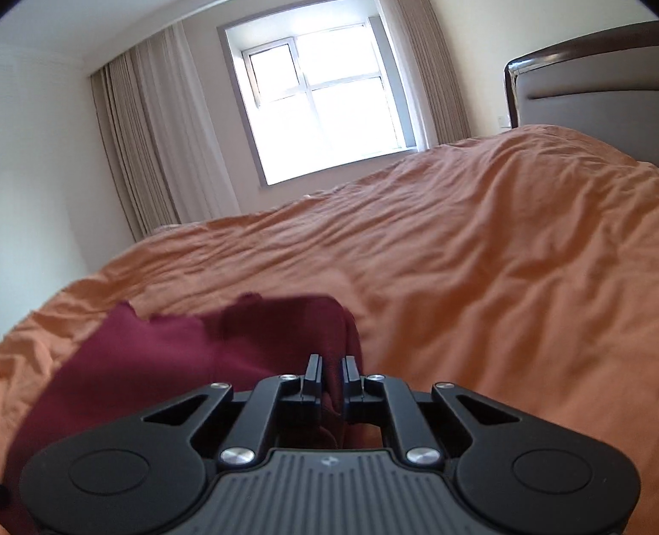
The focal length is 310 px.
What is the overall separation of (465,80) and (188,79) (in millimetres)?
2342

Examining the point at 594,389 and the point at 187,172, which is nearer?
the point at 594,389

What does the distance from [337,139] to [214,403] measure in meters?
3.125

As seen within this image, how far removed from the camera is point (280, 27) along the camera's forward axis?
8.013 feet

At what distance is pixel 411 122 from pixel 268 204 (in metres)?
1.559

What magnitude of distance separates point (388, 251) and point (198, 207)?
264.9 centimetres

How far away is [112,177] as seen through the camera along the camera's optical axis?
242.0cm

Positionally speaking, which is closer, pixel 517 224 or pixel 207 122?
pixel 517 224

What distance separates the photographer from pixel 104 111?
7.245 ft

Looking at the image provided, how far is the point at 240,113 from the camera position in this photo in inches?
97.00

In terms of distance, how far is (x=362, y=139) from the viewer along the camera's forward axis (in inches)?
115.45

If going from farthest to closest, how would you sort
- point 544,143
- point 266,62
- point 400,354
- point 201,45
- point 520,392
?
point 266,62 → point 201,45 → point 544,143 → point 400,354 → point 520,392

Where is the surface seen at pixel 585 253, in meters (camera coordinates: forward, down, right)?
(0.226, -0.018, 0.240)

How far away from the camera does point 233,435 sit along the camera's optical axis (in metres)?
0.061

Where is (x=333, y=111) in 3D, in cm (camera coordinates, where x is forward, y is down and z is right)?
(283.4, -152.3, 3.4)

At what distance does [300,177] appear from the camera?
8.703ft

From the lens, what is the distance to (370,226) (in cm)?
47.5

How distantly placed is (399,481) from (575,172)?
48.1cm

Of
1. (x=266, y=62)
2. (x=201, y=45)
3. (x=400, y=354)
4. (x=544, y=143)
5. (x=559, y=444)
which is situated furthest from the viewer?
(x=266, y=62)

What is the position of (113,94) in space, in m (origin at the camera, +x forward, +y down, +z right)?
(2.177, -1.704, -2.061)

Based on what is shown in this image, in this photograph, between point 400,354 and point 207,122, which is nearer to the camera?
point 400,354

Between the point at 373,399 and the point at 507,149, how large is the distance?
58.1 centimetres

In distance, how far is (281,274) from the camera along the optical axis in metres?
0.402
